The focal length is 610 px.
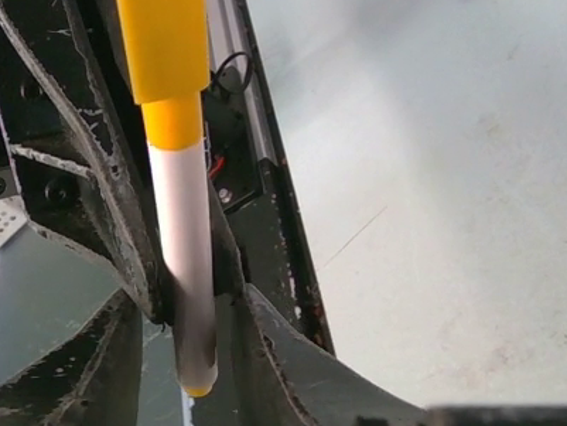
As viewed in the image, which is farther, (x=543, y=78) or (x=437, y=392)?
(x=543, y=78)

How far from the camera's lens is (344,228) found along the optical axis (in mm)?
516

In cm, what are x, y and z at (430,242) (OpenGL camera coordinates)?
(10.4, -2.2, -46.4)

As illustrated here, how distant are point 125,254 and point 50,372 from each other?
0.045 metres

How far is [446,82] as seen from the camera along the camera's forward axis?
20.67 inches

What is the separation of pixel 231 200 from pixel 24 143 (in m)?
0.440

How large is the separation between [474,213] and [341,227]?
0.108m

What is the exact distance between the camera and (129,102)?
143 millimetres

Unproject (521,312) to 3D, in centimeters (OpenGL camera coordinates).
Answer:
(14.6, -6.2, -40.5)

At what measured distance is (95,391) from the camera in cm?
8.1

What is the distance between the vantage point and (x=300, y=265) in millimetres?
537

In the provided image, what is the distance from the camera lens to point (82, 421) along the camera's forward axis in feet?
0.235

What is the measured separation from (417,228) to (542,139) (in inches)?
4.05

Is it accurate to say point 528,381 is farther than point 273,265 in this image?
No

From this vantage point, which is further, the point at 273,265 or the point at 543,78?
the point at 273,265

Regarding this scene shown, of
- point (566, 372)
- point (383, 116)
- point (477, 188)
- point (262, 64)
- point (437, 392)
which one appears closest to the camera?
point (566, 372)

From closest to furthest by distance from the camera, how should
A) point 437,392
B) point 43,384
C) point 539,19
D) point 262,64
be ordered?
point 43,384 → point 437,392 → point 539,19 → point 262,64

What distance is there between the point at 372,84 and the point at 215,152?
0.170 meters

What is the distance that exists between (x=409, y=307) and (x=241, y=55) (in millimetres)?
395

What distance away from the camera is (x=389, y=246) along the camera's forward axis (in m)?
0.482

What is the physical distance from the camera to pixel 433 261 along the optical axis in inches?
17.93

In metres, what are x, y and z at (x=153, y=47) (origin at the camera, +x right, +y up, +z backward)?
(-0.017, 0.022, -0.080)

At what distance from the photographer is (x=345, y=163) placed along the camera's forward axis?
0.550 m
